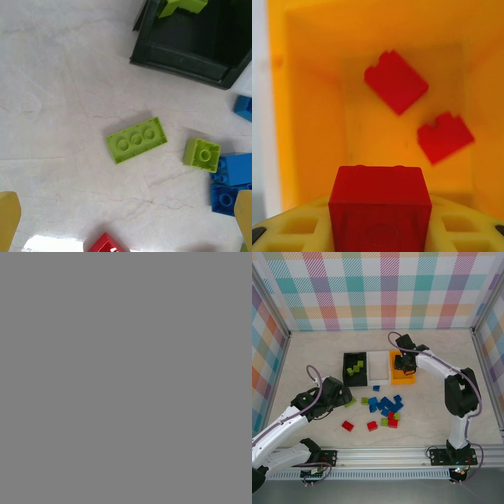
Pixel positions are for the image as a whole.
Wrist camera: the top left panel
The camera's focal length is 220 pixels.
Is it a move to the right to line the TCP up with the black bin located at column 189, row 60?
yep

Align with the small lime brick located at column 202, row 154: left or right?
right

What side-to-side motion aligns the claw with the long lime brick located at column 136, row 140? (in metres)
right 0.011 m

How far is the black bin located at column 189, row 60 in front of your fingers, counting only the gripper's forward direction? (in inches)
roughly 6.3 in

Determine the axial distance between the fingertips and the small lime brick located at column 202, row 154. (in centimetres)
roughly 13.5 cm

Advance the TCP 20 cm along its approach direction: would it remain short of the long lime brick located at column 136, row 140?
nope

